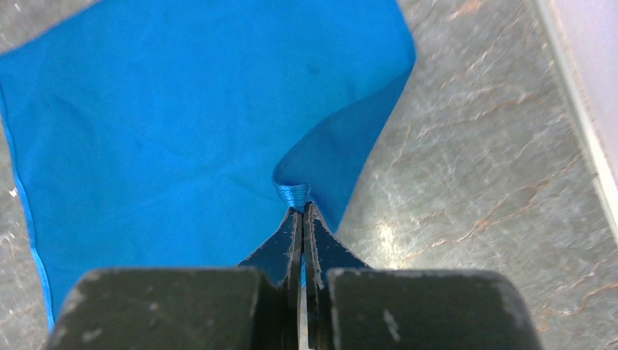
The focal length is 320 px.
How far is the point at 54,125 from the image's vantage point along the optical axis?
1.225 ft

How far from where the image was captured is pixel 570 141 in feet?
0.921

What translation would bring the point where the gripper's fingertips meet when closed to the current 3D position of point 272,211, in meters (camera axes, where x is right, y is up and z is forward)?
(-0.035, -0.019, 0.175)

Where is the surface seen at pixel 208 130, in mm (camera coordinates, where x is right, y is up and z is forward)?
(-107, 50, 340)

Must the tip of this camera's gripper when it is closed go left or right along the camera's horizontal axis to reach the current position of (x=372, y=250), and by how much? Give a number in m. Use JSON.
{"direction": "right", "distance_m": 0.065}

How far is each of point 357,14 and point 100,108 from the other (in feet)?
1.003

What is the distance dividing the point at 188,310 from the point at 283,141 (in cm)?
29.5

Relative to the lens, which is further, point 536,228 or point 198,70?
point 198,70

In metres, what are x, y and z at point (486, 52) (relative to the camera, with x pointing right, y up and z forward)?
(0.170, 0.117, 0.296)

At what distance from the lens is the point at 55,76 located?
0.376 m

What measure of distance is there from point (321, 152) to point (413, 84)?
0.373 ft

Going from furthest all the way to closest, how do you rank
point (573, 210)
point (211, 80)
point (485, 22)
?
point (211, 80)
point (485, 22)
point (573, 210)

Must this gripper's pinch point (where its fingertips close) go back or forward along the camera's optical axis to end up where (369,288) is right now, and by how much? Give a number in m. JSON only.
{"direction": "back", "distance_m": 0.117}

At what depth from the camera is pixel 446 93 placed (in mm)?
301

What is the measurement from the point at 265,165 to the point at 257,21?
0.511ft

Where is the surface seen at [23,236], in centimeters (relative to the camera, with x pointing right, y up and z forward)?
(-34.1, -7.2, 37.5)

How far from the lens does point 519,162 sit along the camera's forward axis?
0.287 metres

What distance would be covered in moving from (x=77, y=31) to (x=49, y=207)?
0.212 metres

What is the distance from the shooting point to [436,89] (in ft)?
0.992

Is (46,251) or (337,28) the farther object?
(46,251)

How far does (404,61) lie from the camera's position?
1.006 feet

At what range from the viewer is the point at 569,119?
0.282m

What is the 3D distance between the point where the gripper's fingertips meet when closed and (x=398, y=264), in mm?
186

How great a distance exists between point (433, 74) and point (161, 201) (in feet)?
1.024

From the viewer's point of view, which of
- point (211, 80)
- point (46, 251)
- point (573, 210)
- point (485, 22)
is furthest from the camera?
point (46, 251)

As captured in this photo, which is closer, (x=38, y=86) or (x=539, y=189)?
(x=539, y=189)

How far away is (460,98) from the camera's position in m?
0.298
